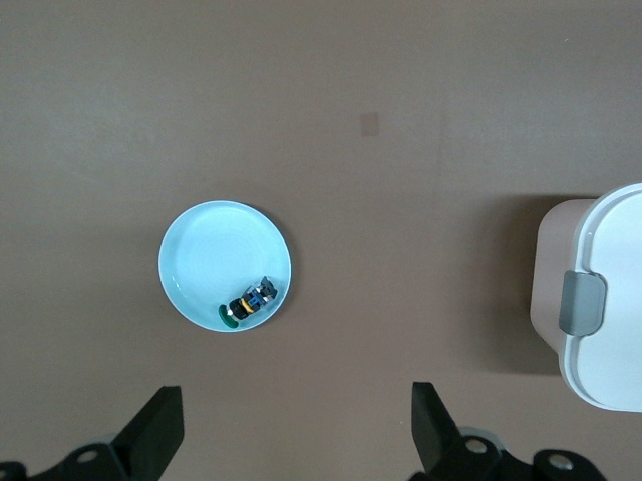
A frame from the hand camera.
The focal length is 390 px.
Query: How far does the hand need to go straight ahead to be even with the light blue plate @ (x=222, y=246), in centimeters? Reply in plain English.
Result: Ignoring sideways offset, the light blue plate @ (x=222, y=246) is ahead of the fingertips along the gripper's pointing direction by 38.4 centimeters.
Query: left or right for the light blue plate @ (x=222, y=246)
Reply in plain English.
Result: To bring the tool in line with the light blue plate @ (x=222, y=246), nudge it left.
